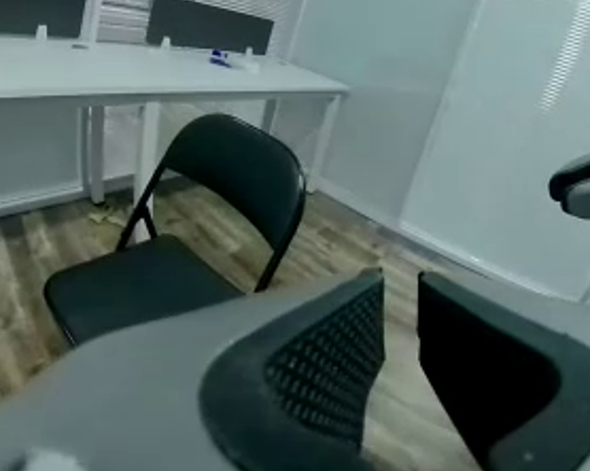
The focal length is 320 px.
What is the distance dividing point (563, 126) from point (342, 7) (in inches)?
57.92

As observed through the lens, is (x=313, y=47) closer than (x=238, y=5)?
No

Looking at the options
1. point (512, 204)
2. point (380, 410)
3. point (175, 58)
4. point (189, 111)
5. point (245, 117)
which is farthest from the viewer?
point (245, 117)

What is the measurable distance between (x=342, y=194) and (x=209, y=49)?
1.18 metres

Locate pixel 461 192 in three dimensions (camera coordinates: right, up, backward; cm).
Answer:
(89.5, 19.8, -159.2)

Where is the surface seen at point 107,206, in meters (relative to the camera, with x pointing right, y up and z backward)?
(-0.924, 0.090, -1.590)

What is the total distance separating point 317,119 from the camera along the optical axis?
1968 mm

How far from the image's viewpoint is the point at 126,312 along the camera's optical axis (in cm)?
74.7

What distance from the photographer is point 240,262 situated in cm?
154.3

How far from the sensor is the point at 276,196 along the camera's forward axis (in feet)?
2.32

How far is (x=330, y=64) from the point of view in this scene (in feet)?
5.89

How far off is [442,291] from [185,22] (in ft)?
5.68

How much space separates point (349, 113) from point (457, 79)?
0.70 metres

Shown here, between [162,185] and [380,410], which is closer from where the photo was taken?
[380,410]

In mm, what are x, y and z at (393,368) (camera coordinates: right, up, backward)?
(347, -525, -1232)

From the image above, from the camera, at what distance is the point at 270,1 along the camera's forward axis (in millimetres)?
1617

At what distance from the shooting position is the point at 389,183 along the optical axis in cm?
184.4

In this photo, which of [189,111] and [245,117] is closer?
[189,111]

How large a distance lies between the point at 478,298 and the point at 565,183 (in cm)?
20.3

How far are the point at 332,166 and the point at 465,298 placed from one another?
2030 millimetres

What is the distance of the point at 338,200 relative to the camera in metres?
2.11

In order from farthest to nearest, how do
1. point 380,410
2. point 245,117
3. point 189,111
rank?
point 245,117, point 189,111, point 380,410

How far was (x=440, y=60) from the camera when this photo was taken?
4.491ft
